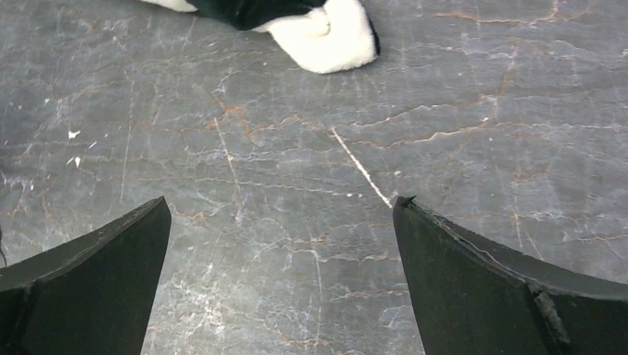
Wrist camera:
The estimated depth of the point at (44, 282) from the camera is 3 inches.
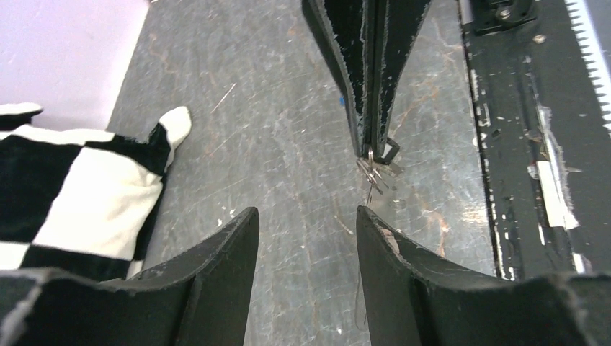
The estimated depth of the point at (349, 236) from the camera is 15 inches.
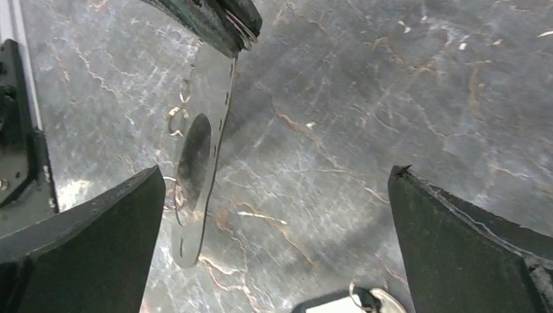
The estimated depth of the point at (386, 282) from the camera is 8 inches.
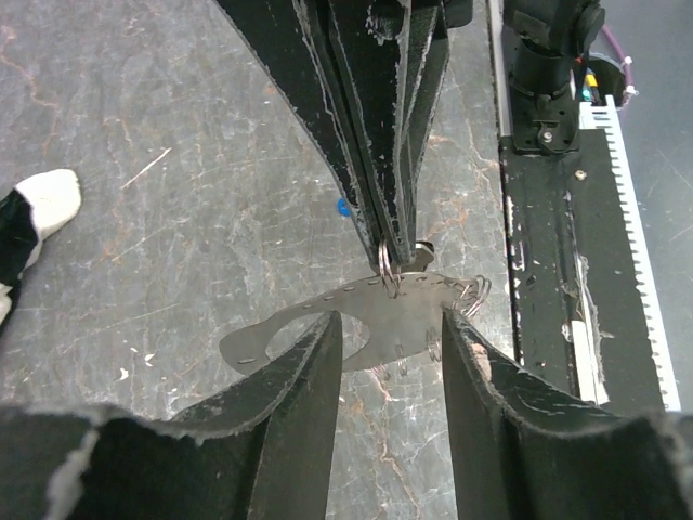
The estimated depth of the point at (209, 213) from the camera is 20 inches.
